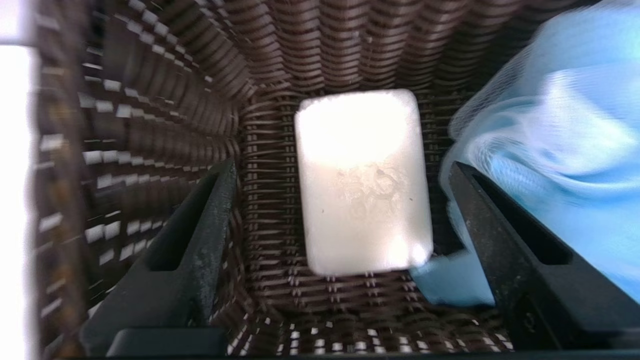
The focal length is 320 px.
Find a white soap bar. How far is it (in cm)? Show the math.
Position in the image: (361, 183)
Edges: (355, 92), (372, 272)
Size in pixels = √((372 - 355)² + (272 - 92)²) = 181 px
Real size ≈ 10.3 cm
Depth = focal length × real size / size in pixels = 320 × 10.3 / 181 = 18.2 cm
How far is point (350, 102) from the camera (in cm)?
18.6
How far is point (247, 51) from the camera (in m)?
0.16
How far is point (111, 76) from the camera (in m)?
0.11
